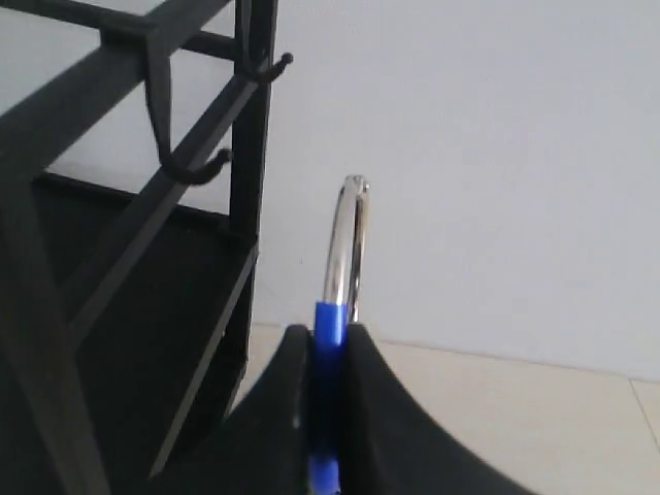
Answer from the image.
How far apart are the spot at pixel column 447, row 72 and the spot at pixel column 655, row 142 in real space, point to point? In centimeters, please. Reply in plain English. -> The spot at pixel column 447, row 72 and the spot at pixel column 655, row 142 are 16.5 centimeters apart.
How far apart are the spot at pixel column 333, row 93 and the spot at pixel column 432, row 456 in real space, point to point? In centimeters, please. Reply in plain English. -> The spot at pixel column 333, row 93 and the spot at pixel column 432, row 456 are 32.9 centimeters apart.
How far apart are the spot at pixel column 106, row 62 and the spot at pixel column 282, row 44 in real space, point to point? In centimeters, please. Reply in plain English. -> The spot at pixel column 106, row 62 and the spot at pixel column 282, row 44 are 23.3 centimeters apart.
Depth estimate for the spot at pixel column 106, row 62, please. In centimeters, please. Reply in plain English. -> The range from the camera to the spot at pixel column 106, row 62 is 13.5 centimeters.
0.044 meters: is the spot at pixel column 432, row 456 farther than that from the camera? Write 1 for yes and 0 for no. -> 1
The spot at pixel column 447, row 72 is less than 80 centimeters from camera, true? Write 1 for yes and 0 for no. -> 1
